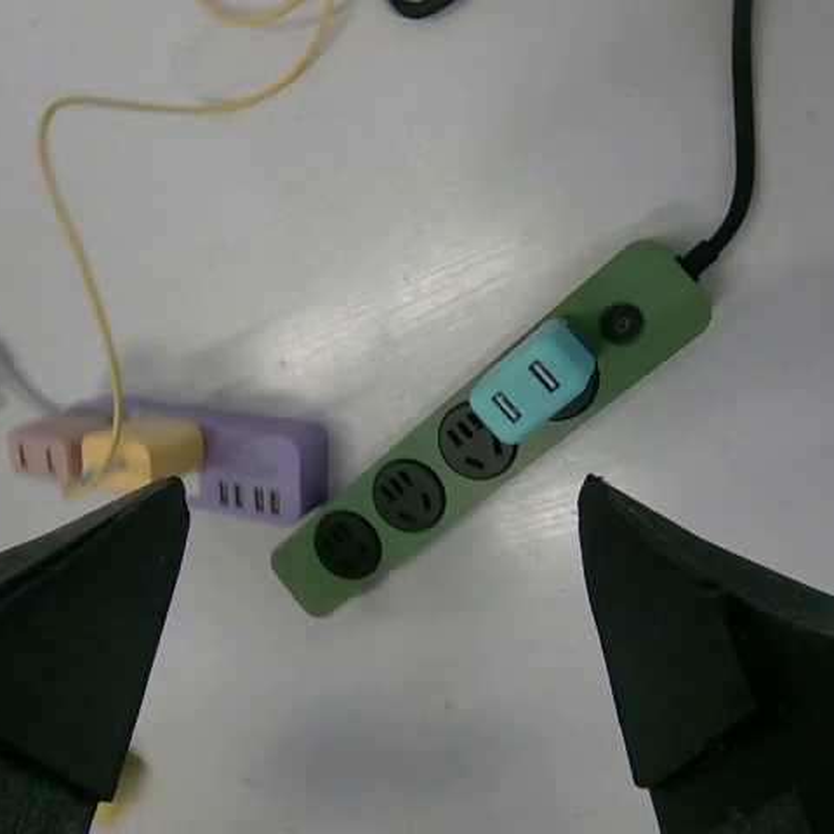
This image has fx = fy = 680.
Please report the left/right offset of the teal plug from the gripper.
5.6 cm right.
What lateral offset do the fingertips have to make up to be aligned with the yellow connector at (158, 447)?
11.3 cm left.
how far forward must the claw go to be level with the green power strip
Approximately 12.6 cm.
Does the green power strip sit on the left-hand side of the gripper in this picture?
No.
